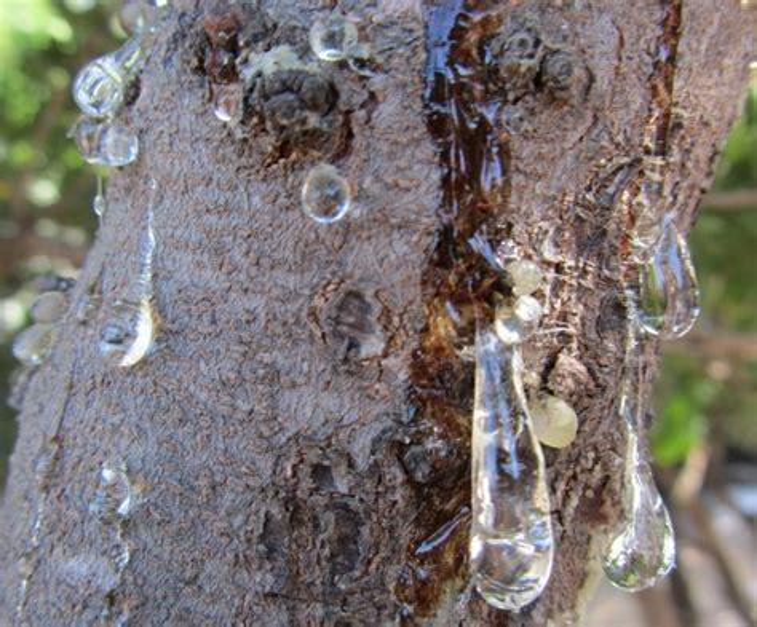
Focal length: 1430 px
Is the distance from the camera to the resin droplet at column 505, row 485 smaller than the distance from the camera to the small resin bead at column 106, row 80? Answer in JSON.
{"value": true}
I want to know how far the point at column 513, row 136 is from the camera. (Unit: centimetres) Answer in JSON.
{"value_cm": 12.9}
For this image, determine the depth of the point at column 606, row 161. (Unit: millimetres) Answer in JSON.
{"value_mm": 133}
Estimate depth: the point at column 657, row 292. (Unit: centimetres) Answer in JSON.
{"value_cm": 14.1}
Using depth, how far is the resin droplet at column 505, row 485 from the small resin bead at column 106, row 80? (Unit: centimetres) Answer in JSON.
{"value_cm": 6.0}
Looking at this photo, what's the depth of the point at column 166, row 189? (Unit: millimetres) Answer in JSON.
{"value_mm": 136}
